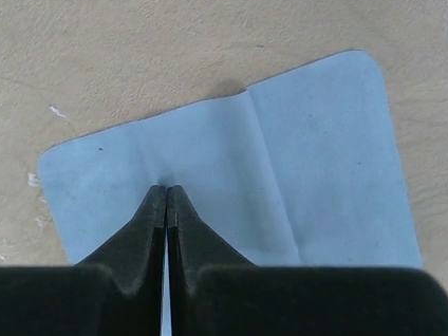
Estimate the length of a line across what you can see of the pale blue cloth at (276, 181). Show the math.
Actual span ≈ 13.4 cm
Opposite edges: (58, 228), (397, 156)
Span in pixels = √((397 - 58)² + (228 - 156)²) = 347 px
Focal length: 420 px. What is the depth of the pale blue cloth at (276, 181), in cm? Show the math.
Depth = focal length · actual span / span in pixels = 420 · 13.4 / 347 = 16.2 cm
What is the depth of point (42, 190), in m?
0.15
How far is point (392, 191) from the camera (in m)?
0.17
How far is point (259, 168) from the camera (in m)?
0.16
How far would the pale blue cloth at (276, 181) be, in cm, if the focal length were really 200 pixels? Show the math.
Depth = focal length · actual span / span in pixels = 200 · 13.4 / 347 = 7.7 cm
